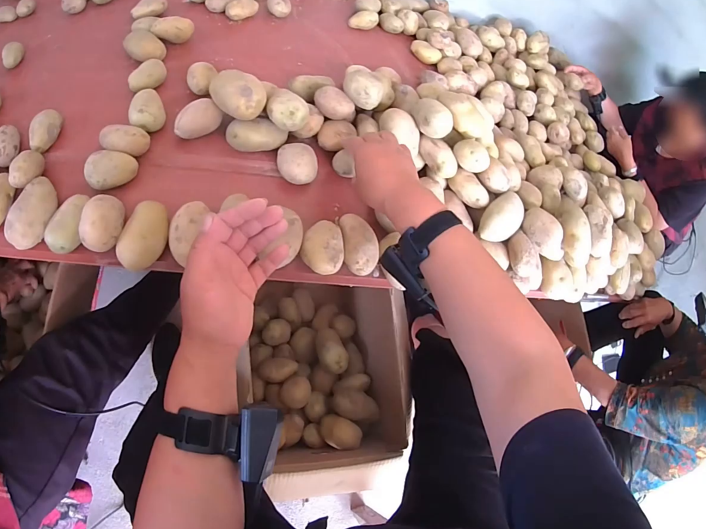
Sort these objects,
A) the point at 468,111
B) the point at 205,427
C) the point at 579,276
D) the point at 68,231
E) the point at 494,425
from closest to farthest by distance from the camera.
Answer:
the point at 205,427
the point at 494,425
the point at 68,231
the point at 468,111
the point at 579,276

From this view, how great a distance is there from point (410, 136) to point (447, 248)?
235 millimetres

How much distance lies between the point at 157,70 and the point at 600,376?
1.022m

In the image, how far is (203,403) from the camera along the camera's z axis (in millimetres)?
263

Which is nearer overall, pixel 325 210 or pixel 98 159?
pixel 98 159

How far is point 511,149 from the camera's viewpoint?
61.4cm

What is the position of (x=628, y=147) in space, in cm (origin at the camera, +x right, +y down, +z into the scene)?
(78.6, -32.4, 78.1)

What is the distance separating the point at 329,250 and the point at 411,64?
50.8 centimetres

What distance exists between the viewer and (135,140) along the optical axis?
0.400 metres

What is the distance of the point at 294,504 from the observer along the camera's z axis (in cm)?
70.5

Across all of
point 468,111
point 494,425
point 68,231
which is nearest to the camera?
point 494,425

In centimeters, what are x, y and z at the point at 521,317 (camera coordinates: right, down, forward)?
(15.0, 4.5, 29.9)

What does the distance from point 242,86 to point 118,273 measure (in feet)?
2.139

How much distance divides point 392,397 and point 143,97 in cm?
64.6

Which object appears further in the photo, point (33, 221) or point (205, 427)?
point (33, 221)

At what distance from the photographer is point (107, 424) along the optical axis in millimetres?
622

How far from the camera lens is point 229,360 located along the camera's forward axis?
29.5cm

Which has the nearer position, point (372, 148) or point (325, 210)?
point (372, 148)

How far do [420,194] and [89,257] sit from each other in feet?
1.339

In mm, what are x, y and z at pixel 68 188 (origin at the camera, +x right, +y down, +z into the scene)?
(-379, -107, 381)

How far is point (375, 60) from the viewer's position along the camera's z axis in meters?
0.664

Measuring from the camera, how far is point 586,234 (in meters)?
0.524

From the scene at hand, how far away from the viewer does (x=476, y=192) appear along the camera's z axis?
0.538m
